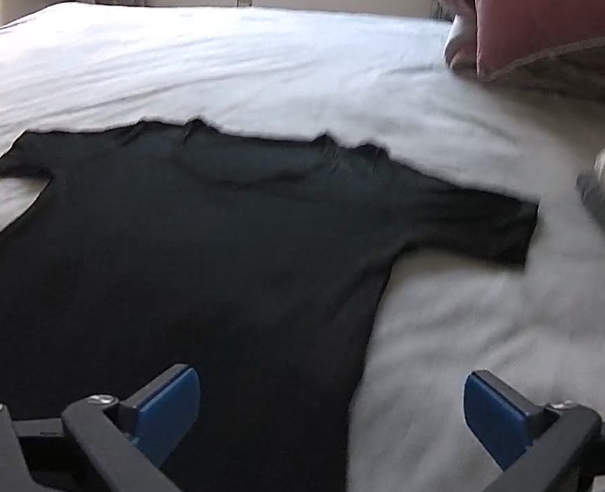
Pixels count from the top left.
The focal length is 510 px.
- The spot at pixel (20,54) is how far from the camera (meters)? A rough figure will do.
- 1.10 meters
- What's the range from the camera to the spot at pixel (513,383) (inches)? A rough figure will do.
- 12 inches
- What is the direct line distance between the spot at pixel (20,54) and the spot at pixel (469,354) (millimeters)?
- 1262 millimeters
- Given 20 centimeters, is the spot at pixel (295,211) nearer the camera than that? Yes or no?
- no
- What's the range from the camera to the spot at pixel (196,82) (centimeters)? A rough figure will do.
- 82 centimeters
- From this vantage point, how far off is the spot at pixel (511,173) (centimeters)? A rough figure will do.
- 55 centimeters
